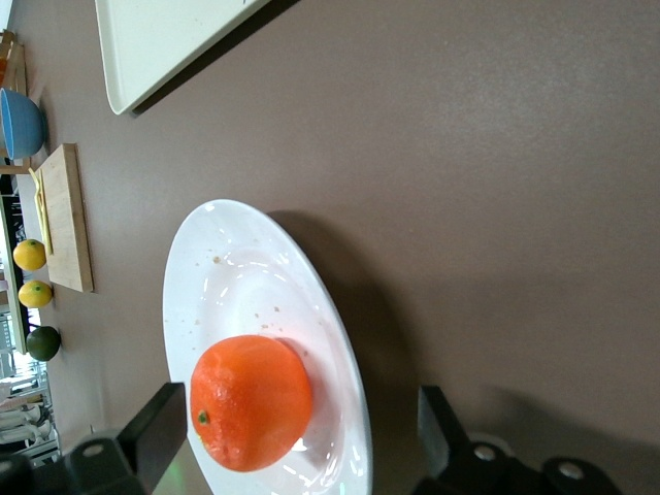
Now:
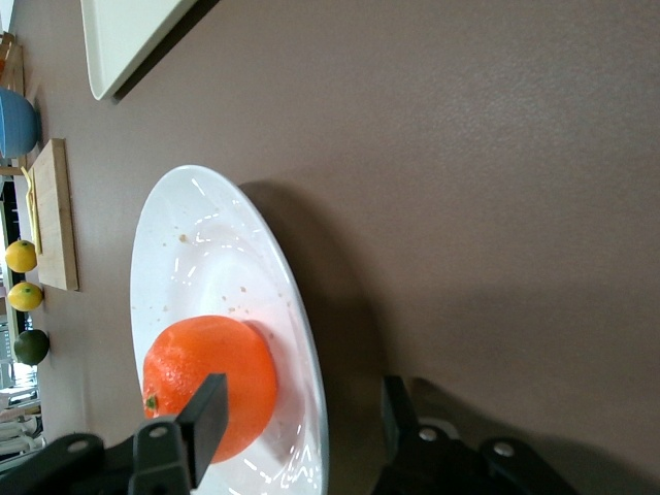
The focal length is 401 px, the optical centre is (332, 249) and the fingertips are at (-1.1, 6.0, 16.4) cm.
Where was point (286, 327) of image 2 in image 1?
[321, 346]
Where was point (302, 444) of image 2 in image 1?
[340, 451]
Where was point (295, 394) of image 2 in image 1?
[330, 405]
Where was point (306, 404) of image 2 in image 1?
[343, 414]
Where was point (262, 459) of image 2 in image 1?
[300, 464]
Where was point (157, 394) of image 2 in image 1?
[208, 411]
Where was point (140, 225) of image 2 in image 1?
[174, 246]
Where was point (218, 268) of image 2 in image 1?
[251, 288]
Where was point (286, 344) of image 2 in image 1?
[321, 361]
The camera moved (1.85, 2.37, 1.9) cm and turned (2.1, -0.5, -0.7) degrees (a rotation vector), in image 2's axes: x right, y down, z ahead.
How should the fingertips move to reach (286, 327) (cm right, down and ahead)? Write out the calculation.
Match in image 1: (321, 346)
Lens distortion: small
With the camera's turn undone = (321, 346) rotated by (-2.1, 0.5, 0.7) degrees = (323, 362)
Parallax in x = 323 - 286 = 37 px
Pixels from centre = 323 - 332 = -9 px
Depth = (focal length * move right - pixels from centre * move ahead) / parallax = (401 * 1.85 - (-9) * 1.9) / 37 = (741.85 - (-17.1)) / 37 = 758.95 / 37 = 20.5 cm
Right of the camera = (x - centre x) * depth / focal length = (286 - 332) * 20.5 / 401 = -2.4 cm
Down from the camera = (y - centre y) * depth / focal length = (327 - 249) * 20.5 / 401 = 4.0 cm
Offset = (right, down, depth) - fingertips = (-2.4, 4.0, 20.5) - (-1.1, 6.0, 16.4) = (-1.3, -2.0, 4.1) cm
Between the fingers? no
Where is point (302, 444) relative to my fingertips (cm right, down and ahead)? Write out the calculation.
Match in image 1: (340, 451)
Lens distortion: small
With the camera's turn undone = (340, 451) rotated by (-2.1, 0.5, 0.7) degrees = (341, 470)
Parallax in x = 341 - 302 = 39 px
Pixels from centre = 341 - 332 = 9 px
Depth = (focal length * move right - pixels from centre * move ahead) / parallax = (401 * 1.85 - 9 * 1.9) / 39 = (741.85 - 17.1) / 39 = 724.75 / 39 = 18.6 cm
Right of the camera ~ -1.4 cm
Down from the camera ~ 9.2 cm
Offset = (right, down, depth) - fingertips = (-1.4, 9.2, 18.6) - (-1.1, 6.0, 16.4) = (-0.3, 3.2, 2.2) cm
Between the fingers? no
